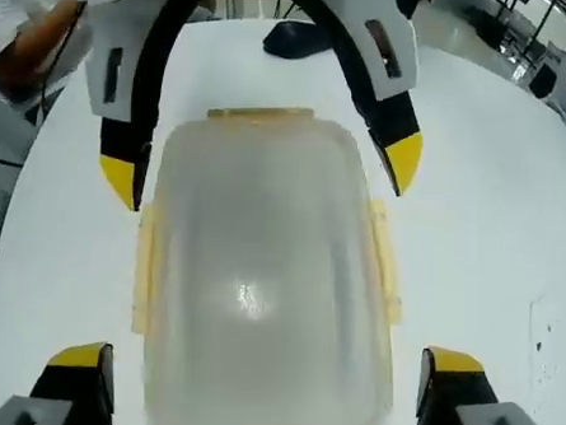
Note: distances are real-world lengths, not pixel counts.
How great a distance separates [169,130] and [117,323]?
180mm

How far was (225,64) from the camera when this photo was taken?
287 mm

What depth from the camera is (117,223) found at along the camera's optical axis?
0.191m

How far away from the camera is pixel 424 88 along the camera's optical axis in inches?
12.25

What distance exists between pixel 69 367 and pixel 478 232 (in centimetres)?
32.1

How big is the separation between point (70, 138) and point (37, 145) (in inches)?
2.36

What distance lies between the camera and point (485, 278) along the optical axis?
0.202 m

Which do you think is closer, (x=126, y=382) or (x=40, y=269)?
(x=126, y=382)

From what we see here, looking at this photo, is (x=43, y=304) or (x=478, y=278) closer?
(x=43, y=304)

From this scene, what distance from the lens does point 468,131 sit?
0.941 ft

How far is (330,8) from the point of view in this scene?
0.071m

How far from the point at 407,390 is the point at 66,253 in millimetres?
301

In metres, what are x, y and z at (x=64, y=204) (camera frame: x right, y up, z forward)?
(-0.206, 0.009, 0.192)

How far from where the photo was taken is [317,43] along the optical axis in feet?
1.002

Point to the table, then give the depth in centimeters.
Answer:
[490,251], 21.5 centimeters

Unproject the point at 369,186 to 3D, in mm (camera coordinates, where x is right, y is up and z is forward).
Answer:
(77, 23, 228)

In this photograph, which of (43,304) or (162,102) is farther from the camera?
(162,102)

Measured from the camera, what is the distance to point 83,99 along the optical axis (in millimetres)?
251

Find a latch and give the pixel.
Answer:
[383, 257]
